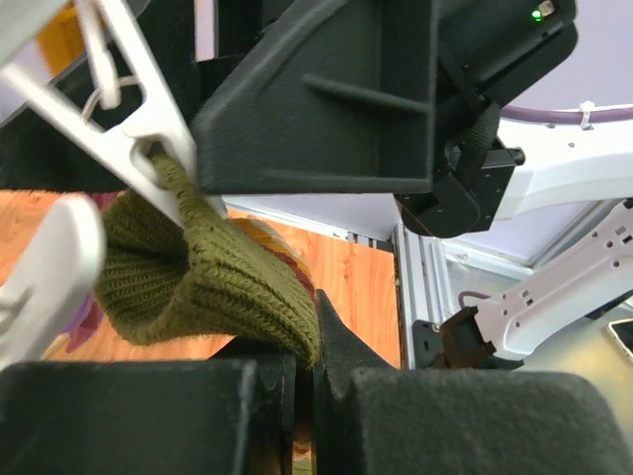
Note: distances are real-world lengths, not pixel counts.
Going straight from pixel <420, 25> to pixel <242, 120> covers 7.6 centimetres.
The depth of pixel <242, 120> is 7.3 centimetres.
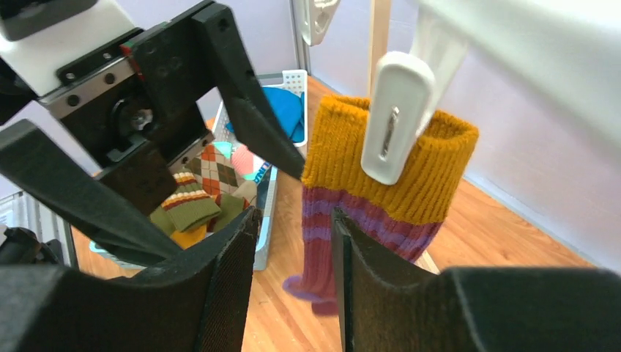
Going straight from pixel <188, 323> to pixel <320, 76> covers 93.8 centimetres.
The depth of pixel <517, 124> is 51.3 centimetres.
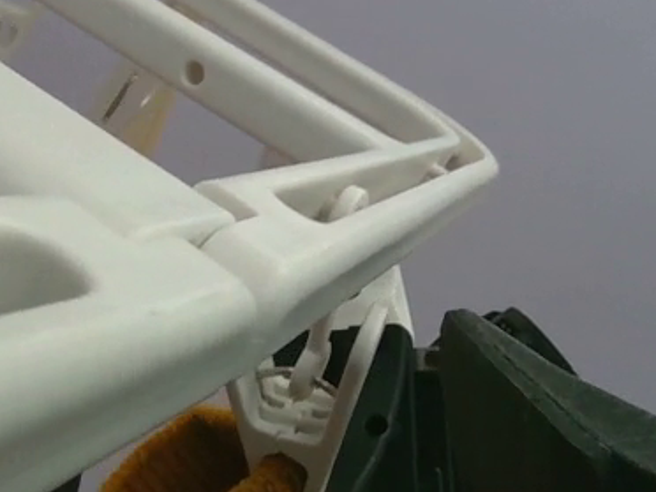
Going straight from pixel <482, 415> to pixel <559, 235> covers 65.5 centimetres.
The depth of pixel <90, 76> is 63.3 centimetres.
